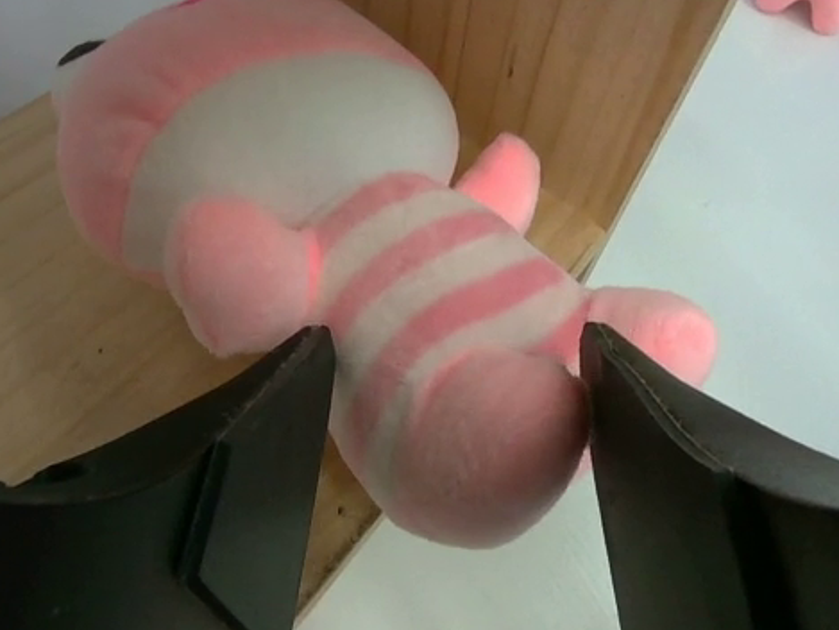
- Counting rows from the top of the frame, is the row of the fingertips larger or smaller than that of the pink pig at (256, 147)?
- larger
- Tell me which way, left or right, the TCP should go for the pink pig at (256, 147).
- left
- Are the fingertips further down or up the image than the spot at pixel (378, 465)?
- up
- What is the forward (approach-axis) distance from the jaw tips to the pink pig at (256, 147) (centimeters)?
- approximately 3.9 cm
